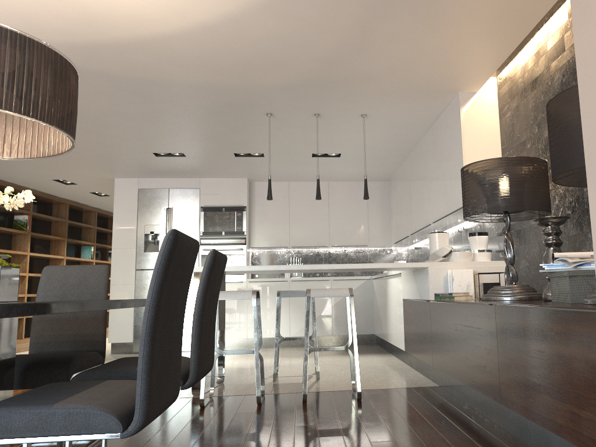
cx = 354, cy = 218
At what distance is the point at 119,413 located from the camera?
1.39m

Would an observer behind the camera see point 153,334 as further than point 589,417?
No

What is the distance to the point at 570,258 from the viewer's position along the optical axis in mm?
2558

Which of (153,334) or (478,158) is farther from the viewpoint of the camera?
(478,158)

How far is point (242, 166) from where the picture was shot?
22.8 ft

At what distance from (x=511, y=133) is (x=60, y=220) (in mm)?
7798

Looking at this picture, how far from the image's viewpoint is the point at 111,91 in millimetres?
4337

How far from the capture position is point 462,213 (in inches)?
189

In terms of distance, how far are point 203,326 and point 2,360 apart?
0.88m

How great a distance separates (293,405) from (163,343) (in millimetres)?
2236

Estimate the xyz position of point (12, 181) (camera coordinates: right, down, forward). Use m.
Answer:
(-5.00, -0.54, 7.49)

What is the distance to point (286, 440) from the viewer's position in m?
2.71

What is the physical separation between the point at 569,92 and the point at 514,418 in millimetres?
1656

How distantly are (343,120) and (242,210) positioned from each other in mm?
2968

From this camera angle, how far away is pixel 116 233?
735 cm

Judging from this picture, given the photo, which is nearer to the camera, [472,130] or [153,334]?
[153,334]

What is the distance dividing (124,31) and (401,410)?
3.07 m

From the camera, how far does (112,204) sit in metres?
9.50

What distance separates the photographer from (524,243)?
4050 mm

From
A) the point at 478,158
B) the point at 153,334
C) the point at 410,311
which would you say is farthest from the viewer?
the point at 410,311

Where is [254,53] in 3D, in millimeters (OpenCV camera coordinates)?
(-722, -1198, 3714)

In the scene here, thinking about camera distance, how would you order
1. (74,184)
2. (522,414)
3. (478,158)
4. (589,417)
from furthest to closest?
(74,184), (478,158), (522,414), (589,417)

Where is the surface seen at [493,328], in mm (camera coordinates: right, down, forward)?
(771, 612, 2844)
